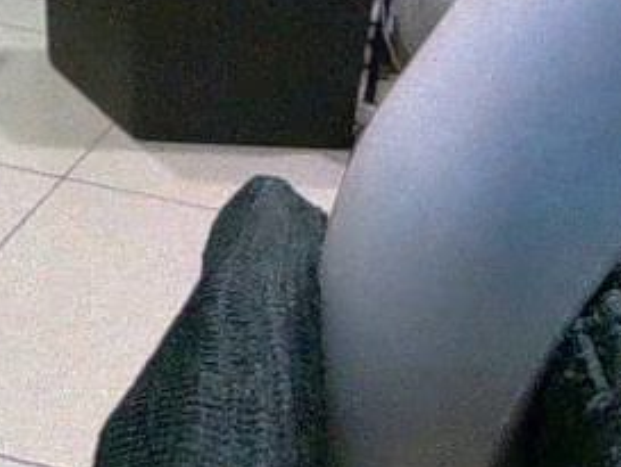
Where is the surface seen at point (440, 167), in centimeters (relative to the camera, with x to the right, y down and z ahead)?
(0.9, -0.5, 6.6)

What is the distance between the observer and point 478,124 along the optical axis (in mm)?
65

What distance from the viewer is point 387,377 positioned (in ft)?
0.236

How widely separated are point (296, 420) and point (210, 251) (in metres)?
0.025

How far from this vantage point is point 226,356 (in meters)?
0.065

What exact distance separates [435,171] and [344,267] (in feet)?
0.038

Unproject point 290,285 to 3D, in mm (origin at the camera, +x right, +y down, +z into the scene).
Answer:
(-2, 4, 75)

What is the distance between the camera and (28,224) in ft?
4.069

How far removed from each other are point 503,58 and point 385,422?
30mm

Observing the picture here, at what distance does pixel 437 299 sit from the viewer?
68 millimetres

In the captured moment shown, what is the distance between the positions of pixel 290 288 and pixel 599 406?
0.98 inches

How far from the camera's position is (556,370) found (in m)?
0.072

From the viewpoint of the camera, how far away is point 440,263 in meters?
0.067

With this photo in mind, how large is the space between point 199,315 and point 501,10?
0.032 meters

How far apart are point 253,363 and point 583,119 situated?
0.093 feet

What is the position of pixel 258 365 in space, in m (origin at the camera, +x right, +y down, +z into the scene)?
(-0.004, 0.009, 0.065)

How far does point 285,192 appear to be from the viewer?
94 millimetres

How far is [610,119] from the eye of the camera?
0.202 ft
